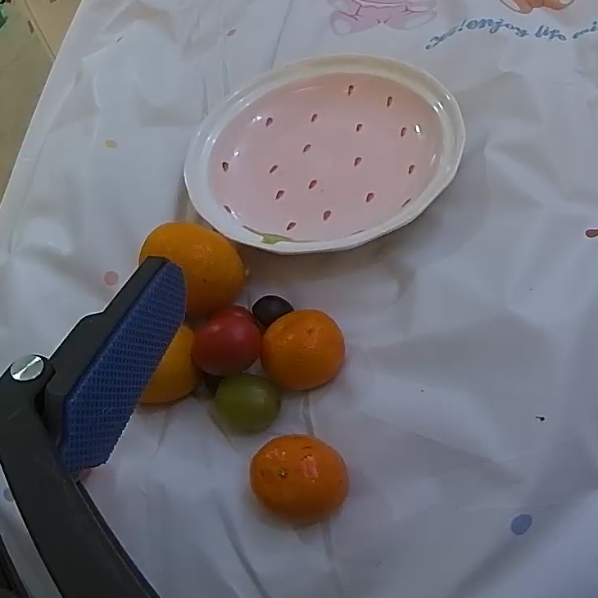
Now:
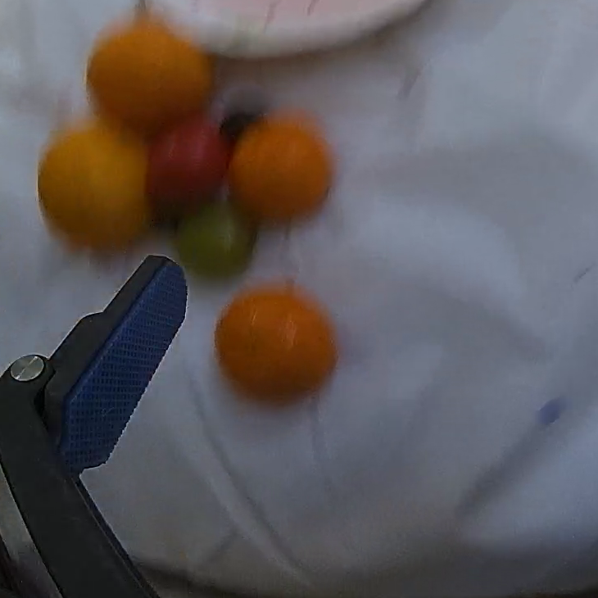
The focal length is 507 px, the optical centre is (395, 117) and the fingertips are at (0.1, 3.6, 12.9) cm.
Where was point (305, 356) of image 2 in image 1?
[322, 485]
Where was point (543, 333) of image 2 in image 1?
[517, 467]
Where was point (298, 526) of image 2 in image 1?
out of view
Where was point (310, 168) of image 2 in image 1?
[327, 341]
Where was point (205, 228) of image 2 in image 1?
[240, 390]
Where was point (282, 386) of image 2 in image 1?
[301, 509]
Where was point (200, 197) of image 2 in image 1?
[237, 366]
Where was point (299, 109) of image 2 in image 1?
[316, 305]
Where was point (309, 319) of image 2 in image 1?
[325, 459]
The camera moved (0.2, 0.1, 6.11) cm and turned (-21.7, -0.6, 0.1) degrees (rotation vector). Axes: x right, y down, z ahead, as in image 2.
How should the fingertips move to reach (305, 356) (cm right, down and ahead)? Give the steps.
Match in image 1: (322, 485)
Lens distortion: too large to triangulate
Depth by eye ≈ 14.9 cm
Right of the camera ≈ -2.9 cm
Down from the camera ≈ 7.7 cm
Offset = (right, down, depth) - fingertips = (-2.9, 7.7, 14.9) - (0.1, 3.6, 12.9) = (-3.0, 4.1, 2.0) cm
Between the fingers? no
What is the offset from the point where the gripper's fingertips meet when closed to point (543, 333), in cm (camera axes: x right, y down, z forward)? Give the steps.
Match in image 1: (517, 467)
Lens distortion: too large to triangulate
Depth by eye ≈ 15.8 cm
Right of the camera ≈ 5.1 cm
Down from the camera ≈ 7.5 cm
Offset = (right, down, depth) - fingertips = (5.1, 7.5, 15.8) - (0.1, 3.6, 12.9) = (5.0, 3.9, 2.9) cm
Between the fingers? no
